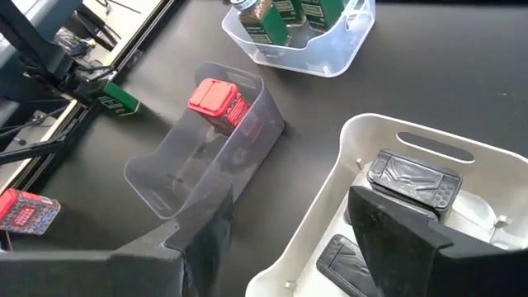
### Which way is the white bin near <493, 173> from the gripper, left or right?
Right, no doubt.

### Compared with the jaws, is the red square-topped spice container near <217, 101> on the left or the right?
Should be left.

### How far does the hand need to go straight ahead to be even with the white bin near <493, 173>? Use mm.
Something like 88 millimetres.

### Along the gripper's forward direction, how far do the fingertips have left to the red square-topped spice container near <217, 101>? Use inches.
Roughly 9 inches ahead of the tips.

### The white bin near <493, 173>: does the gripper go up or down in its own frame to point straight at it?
It's down.

